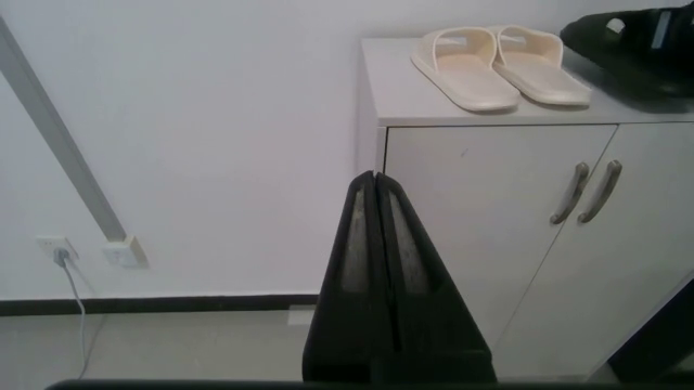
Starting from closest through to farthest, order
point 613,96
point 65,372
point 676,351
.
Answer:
point 613,96 → point 676,351 → point 65,372

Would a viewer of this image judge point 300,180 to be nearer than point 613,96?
No

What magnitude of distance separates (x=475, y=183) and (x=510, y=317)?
0.970ft

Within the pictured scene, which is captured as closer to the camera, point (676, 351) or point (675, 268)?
point (675, 268)

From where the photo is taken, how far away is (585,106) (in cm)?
33.0

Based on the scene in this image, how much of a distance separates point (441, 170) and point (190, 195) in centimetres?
49.8

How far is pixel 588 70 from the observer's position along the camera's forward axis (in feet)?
1.326

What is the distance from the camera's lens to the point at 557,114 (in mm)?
316

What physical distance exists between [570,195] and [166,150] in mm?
593

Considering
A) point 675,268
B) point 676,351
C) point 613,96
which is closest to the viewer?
point 613,96

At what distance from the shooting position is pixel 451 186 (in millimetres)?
357

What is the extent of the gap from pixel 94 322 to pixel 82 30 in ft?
2.294

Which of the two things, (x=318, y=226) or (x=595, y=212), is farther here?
(x=318, y=226)

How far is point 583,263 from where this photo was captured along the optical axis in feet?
1.499

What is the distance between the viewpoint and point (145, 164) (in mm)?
612

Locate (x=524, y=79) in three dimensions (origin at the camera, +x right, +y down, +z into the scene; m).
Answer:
(0.178, -0.117, 0.341)

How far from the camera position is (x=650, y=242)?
0.435 metres

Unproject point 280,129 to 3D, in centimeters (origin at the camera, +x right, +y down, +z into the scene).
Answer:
(-10.4, -11.5, 58.3)

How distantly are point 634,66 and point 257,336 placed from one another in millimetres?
843

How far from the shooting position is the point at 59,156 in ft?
1.895

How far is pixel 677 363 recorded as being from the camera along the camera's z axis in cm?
64.0

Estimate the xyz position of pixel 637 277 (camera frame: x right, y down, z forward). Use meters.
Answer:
(0.411, 0.110, 0.481)

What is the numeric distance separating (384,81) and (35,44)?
49.8 cm
